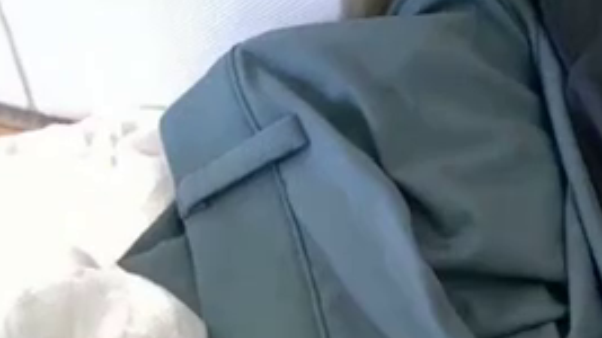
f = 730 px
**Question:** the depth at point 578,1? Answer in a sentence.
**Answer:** From the viewpoint of this photo, point 578,1 is 28.2 centimetres away.

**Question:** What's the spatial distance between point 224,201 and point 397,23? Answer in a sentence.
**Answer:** The vector from point 224,201 to point 397,23 has a length of 8.9 centimetres.

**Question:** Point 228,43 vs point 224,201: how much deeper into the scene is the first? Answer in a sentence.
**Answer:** Subtracting the depth of point 224,201 from that of point 228,43 gives 4.2 centimetres.

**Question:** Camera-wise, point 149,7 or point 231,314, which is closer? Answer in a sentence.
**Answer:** The nearer to the camera, of point 149,7 and point 231,314, is point 231,314.

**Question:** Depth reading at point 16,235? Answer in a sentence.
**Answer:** Measured from the camera, point 16,235 is 26.6 centimetres away.

